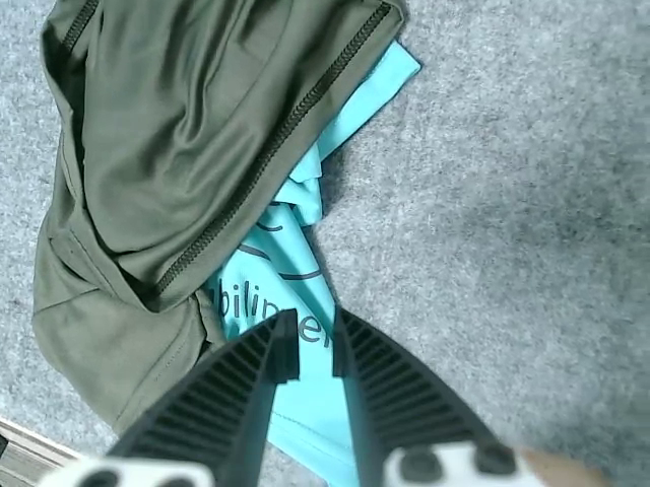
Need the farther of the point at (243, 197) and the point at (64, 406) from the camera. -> The point at (64, 406) is deeper.
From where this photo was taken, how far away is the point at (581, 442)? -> Close to 0.210 m.
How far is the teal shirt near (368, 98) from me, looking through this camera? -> 0.230 m from the camera.
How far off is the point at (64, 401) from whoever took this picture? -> Depth: 0.287 m.
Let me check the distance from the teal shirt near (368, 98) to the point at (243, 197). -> approx 0.080 m
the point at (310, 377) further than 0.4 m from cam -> No
